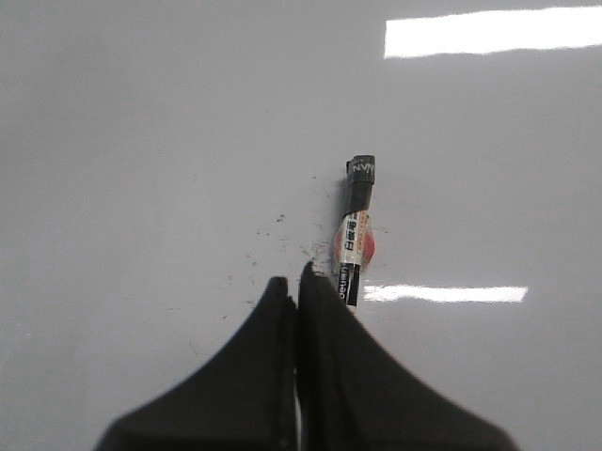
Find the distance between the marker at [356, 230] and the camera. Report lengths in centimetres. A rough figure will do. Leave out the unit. 32
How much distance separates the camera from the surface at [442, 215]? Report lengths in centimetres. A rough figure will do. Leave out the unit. 34
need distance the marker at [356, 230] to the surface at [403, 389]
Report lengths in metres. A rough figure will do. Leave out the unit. 0.25
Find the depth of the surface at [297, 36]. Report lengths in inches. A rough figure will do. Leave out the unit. 15
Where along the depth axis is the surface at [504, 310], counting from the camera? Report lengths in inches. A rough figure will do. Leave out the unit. 13
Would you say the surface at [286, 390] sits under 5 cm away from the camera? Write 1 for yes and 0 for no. 0
